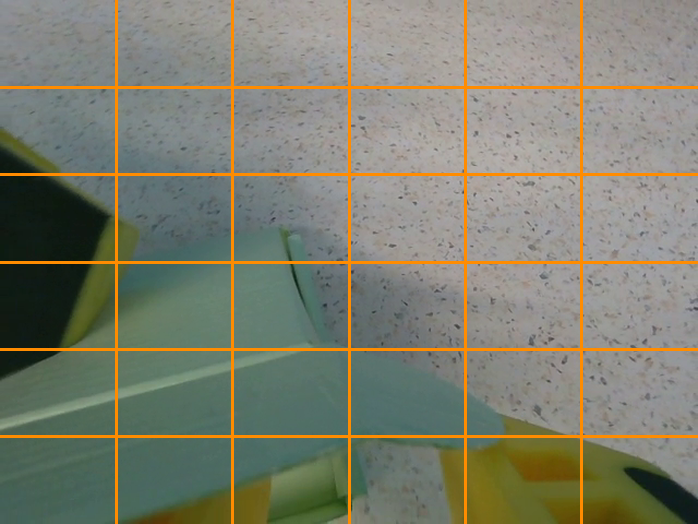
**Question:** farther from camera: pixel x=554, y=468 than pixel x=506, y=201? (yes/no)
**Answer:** No

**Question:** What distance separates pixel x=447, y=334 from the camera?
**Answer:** 19.9 centimetres

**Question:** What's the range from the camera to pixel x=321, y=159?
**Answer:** 25.2 centimetres

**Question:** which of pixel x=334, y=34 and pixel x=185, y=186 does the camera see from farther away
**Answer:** Pixel x=334, y=34

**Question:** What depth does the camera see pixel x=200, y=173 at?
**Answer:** 24.4 centimetres

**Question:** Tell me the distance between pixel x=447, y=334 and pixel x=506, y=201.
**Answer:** 9.0 centimetres

